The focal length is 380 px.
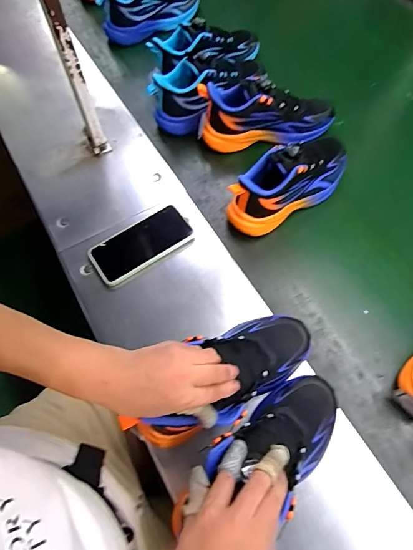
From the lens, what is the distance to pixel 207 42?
2.434 ft

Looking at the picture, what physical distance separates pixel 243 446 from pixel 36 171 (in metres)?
0.585

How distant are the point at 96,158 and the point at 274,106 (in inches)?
13.12

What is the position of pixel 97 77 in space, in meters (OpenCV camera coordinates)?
(-0.229, -0.413, 0.793)

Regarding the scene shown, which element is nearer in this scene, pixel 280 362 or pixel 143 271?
pixel 280 362

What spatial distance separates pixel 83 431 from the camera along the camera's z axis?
1.622 ft

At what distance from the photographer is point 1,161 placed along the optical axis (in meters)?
1.148

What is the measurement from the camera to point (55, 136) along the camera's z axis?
2.355 ft

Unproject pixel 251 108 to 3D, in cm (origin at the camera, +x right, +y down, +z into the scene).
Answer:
(7.6, -28.4, 64.6)

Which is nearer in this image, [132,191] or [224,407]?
[224,407]

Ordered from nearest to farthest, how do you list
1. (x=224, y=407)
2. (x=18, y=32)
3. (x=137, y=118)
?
(x=224, y=407), (x=137, y=118), (x=18, y=32)

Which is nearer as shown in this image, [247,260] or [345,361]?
[345,361]

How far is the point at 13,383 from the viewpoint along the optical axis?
0.543 m

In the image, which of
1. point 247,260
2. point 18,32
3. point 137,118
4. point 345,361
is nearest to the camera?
point 345,361

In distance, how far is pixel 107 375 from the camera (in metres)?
0.346

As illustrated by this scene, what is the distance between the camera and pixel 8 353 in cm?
33.9

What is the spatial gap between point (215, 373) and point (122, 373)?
89mm

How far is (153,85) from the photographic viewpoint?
2.171 feet

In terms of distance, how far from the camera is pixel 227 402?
427 mm

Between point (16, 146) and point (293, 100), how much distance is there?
1.697 feet

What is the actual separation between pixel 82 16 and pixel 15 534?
1104 mm

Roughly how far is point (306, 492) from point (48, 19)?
689 millimetres

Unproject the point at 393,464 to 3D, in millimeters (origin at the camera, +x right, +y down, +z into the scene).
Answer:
(235, 238, 477)
